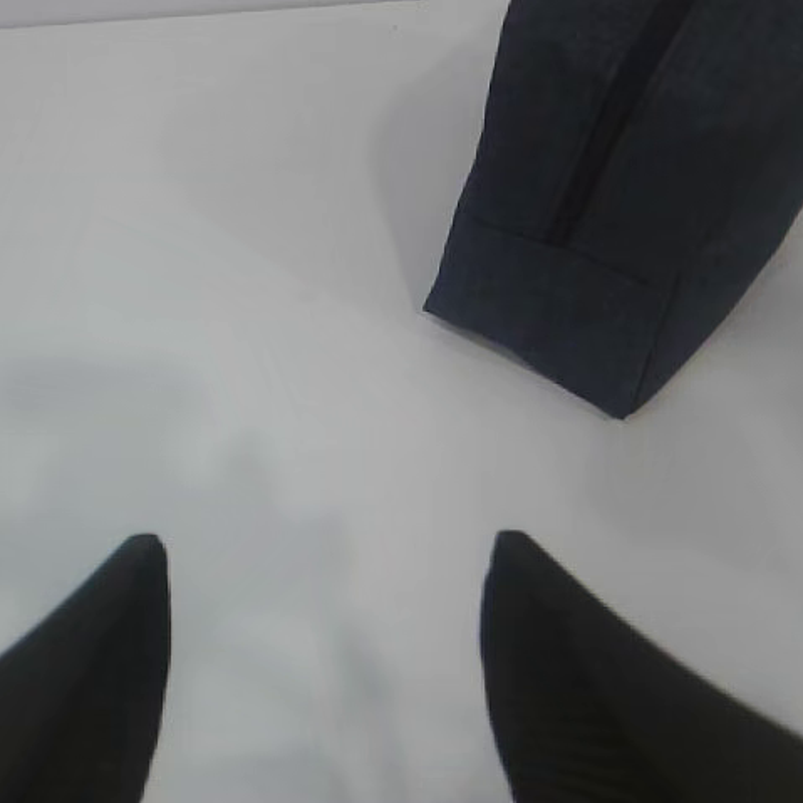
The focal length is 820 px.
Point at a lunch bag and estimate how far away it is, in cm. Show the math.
Position in the image: (626, 200)
Endpoints: (480, 139), (791, 225)
Size in pixels = sqrt((791 - 480)^2 + (225 - 139)^2) = 323 px
Actual size ≈ 10.3 cm
Depth = focal length * actual size / size in pixels = 820 * 10.3 / 323 = 26.1 cm
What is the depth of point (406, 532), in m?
0.308
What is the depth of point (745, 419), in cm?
34.3
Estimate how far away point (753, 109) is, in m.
0.232
